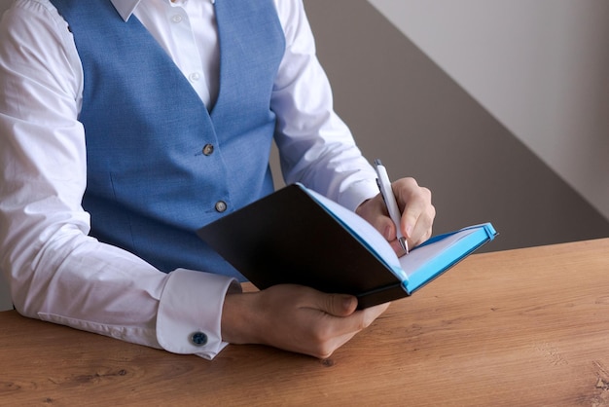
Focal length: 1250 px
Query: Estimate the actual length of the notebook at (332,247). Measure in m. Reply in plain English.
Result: It's 0.3 m long.
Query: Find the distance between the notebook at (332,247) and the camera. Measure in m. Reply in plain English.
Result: It's 1.3 m away.
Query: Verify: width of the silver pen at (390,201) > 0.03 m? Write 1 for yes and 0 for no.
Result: 0
